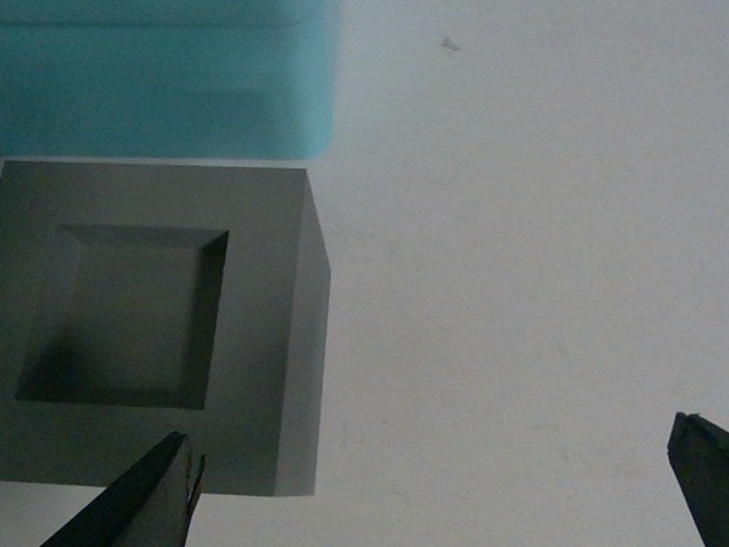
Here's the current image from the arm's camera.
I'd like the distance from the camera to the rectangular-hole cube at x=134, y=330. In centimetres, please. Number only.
16.9
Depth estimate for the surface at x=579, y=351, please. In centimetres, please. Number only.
23.8
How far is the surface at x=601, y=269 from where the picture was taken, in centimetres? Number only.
25.0
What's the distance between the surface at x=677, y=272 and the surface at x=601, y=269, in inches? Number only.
1.3
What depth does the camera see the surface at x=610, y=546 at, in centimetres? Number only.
21.2
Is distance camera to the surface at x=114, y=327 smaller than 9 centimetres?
no
